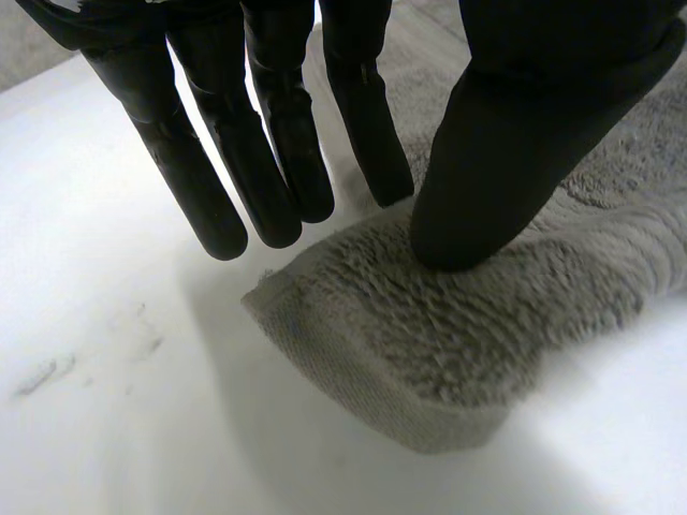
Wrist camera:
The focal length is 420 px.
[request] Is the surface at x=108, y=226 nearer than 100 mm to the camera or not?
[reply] No
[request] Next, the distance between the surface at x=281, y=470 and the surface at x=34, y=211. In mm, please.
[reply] 245 mm
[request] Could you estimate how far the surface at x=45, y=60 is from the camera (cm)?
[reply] 56 cm
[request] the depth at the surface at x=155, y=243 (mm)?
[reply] 209 mm
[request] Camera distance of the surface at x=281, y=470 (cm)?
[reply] 13 cm
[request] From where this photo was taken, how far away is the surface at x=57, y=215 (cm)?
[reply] 25 cm
